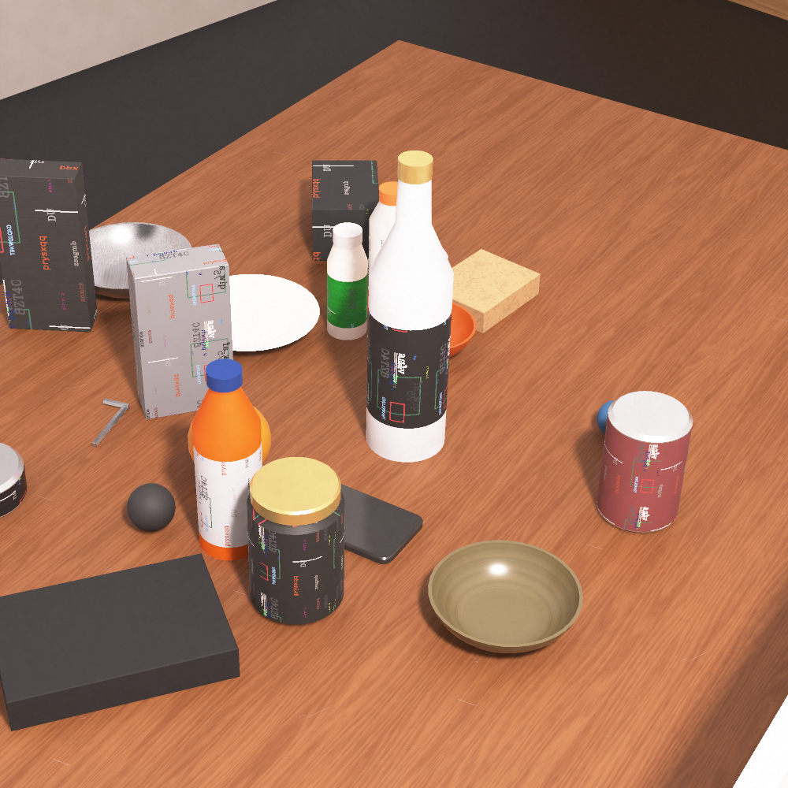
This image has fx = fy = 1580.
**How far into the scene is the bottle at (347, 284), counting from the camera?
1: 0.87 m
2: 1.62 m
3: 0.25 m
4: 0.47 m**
2

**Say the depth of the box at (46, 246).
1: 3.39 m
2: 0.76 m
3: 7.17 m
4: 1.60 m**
4

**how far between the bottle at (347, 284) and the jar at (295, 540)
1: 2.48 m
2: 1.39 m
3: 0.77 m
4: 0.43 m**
4

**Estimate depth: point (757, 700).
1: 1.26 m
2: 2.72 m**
1

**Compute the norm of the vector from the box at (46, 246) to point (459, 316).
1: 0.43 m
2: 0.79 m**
1

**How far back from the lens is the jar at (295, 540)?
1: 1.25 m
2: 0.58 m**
1

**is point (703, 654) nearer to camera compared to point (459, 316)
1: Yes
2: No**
1

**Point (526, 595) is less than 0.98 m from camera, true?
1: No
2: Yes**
1

